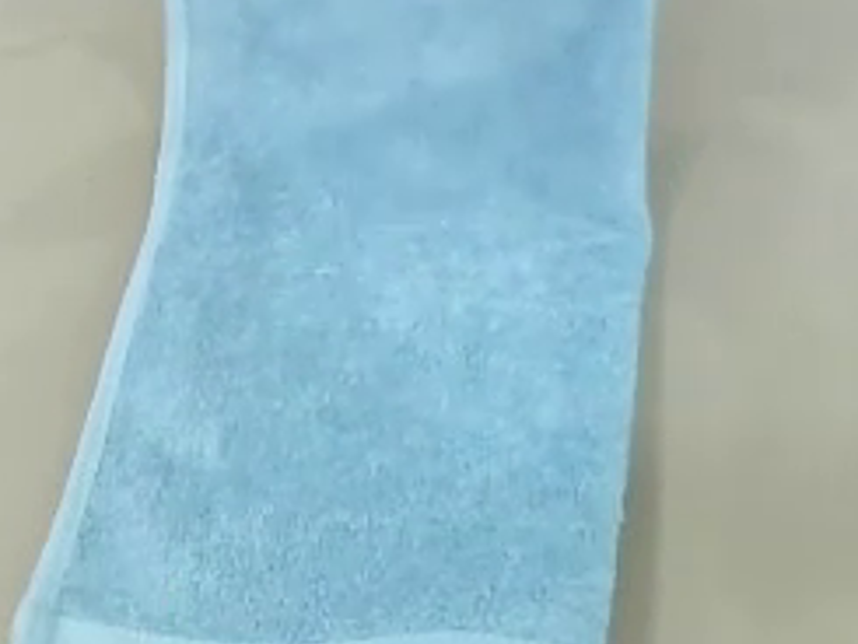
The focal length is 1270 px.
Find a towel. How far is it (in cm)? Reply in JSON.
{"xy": [351, 474], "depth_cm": 38.3}
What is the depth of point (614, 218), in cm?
43.0
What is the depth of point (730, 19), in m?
0.49
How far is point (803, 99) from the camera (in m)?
0.47
